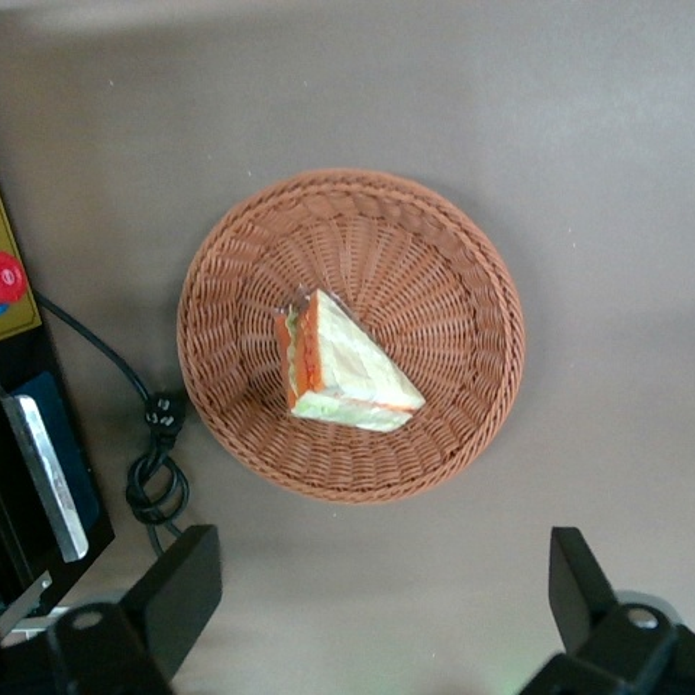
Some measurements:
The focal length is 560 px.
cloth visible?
No
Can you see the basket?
Yes
